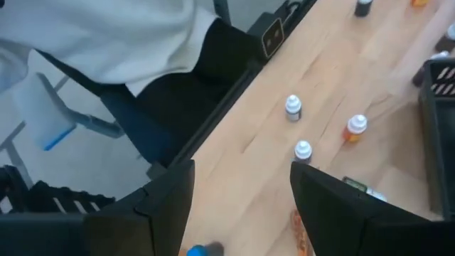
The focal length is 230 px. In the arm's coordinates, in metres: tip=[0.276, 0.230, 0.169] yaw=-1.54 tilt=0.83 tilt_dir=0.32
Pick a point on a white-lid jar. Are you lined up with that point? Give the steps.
White-lid jar: pixel (357, 121)
Spot straight below the gripper: (282, 207)
Offset right in the picture ≈ 0.086 m
Offset up in the picture ≈ 0.075 m
Picture right, in the arm's axes = (cos(yaw), sin(yaw)) = (cos(-1.54), sin(-1.54)) = (0.031, -1.000)
Picture up, in the arm's axes = (-sin(yaw), cos(yaw)) = (1.000, 0.031)
Move = offset right × picture right + offset up × picture up = 0.086 × (0.031, -1.000) + 0.075 × (1.000, 0.031) = (0.078, -0.084) m
Target = tip + move = (0.276, 0.230) + (0.078, -0.084) = (0.354, 0.146) m
Distance to move = √(0.078² + (-0.084)²) = 0.115 m
Lined up (within 0.02 m)? 0.115 ≥ 0.02, so no
